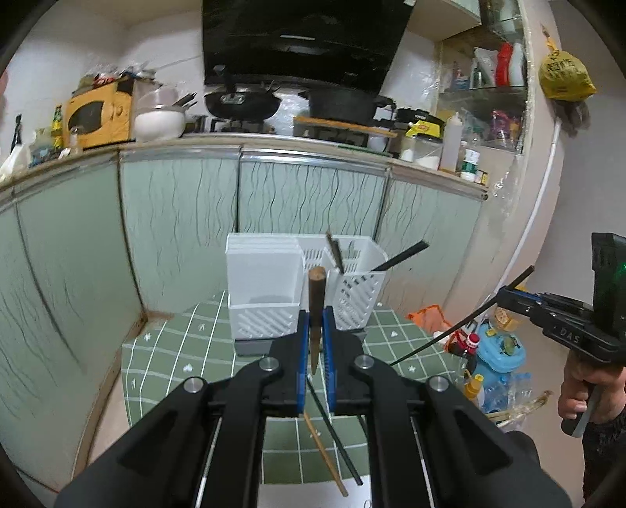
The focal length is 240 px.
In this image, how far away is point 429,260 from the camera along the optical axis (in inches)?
33.44

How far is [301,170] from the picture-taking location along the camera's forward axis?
67.5cm

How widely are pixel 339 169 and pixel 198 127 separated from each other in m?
0.75

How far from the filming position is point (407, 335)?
47.3cm

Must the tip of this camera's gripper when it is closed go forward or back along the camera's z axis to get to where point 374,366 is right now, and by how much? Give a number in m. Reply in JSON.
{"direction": "back", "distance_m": 0.056}

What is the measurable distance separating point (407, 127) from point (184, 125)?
0.91 meters

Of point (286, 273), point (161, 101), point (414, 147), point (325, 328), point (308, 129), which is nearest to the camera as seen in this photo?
point (325, 328)

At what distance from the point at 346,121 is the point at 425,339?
31.19 inches

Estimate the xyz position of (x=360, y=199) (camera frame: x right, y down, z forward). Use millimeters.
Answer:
(150, -188, 731)

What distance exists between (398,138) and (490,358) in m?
0.98

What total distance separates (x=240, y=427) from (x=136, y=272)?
995mm

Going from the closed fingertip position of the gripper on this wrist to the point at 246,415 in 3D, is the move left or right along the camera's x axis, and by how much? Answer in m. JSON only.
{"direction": "left", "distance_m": 0.018}

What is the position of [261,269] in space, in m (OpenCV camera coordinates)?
(-0.072, 0.014, 0.330)

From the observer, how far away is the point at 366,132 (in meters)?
0.81

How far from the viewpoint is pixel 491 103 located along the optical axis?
2.158ft

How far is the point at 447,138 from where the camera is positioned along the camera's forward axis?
0.73 metres

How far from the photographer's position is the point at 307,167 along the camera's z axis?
67.2cm

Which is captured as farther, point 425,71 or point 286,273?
point 425,71

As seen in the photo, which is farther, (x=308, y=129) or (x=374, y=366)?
(x=308, y=129)

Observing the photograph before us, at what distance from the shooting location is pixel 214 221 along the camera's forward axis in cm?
71.9

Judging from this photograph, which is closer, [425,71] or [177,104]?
[177,104]

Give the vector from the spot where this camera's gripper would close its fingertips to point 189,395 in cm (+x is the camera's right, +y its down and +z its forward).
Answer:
(-3.8, 0.8, -7.1)

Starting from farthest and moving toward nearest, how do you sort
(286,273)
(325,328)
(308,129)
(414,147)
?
(308,129) > (414,147) > (286,273) > (325,328)

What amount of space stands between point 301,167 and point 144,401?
67.8cm

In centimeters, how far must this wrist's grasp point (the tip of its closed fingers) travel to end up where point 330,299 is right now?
23.8

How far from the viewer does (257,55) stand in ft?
2.65

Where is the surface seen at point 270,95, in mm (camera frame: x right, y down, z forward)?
(-162, -628, 759)
